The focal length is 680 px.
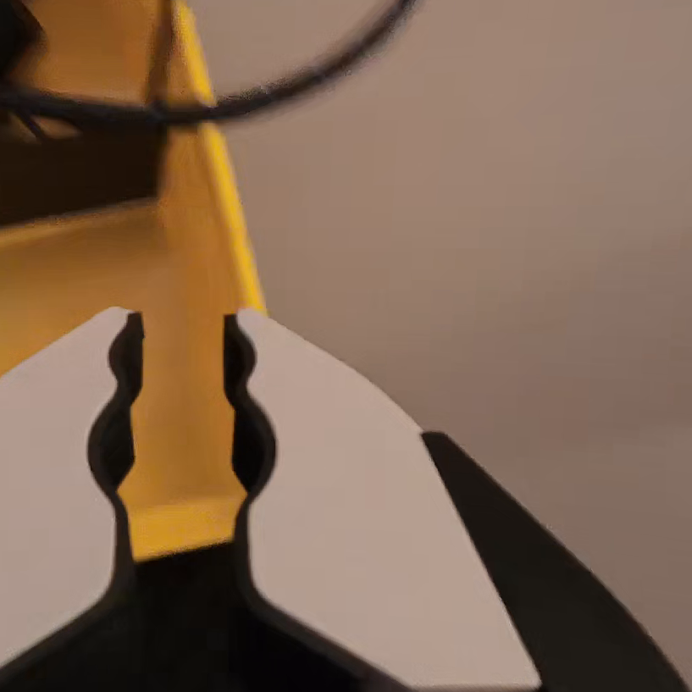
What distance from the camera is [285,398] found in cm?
10.4

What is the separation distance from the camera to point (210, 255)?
24.1cm

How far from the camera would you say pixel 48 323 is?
28.3 centimetres

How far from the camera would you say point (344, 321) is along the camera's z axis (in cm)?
31.8

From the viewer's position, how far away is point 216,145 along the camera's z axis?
0.214 metres

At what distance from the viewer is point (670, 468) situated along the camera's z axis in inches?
13.38

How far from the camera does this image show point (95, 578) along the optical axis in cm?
7.0

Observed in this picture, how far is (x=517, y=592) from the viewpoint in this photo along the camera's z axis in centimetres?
7.9
